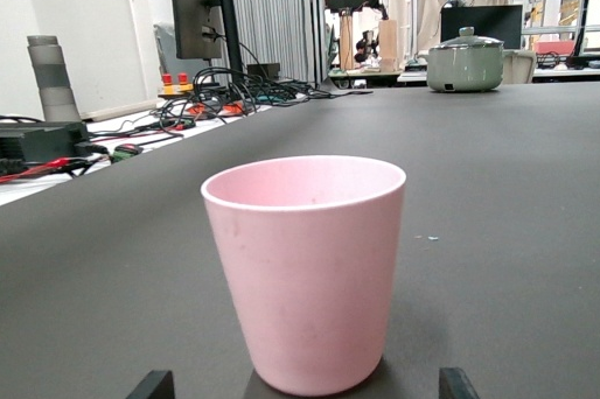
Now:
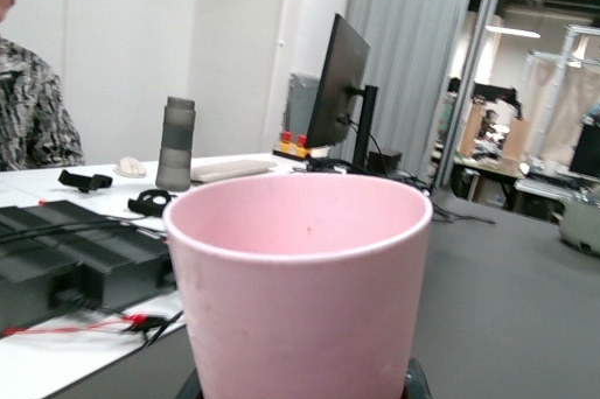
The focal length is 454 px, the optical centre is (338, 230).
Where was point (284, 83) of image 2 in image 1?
[149, 36]
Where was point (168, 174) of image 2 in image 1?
[55, 113]
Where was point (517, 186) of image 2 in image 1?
[399, 79]
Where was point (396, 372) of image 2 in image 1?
moved
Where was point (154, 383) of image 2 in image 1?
[90, 186]
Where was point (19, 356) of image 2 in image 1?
out of view
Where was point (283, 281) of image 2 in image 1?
moved
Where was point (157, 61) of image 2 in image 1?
[5, 45]
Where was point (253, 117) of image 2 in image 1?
[130, 79]
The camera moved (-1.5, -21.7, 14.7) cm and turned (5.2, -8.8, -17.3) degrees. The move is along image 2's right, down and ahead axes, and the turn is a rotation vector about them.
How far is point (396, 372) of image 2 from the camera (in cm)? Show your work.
In image 1: it moved, so can't triangulate
Depth ≈ 11.2 cm
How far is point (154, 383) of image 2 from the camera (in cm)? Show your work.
In image 1: (90, 186)
Lens distortion: small
Without the rotation = (90, 186) rotated by (-5.2, 8.8, 17.3) degrees = (191, 172)
Shift in y = 172 - 383 = -211 px
Pixels from centre = 172 - 230 = -58 px
Depth = (focal length · move down - pixels from centre · move ahead) / shift = (454 · (-21.7) - (-58) · 14.7) / (-211) = (-9851.8 - (-852.6)) / (-211) = -8999.2 / (-211) = 42.7 cm
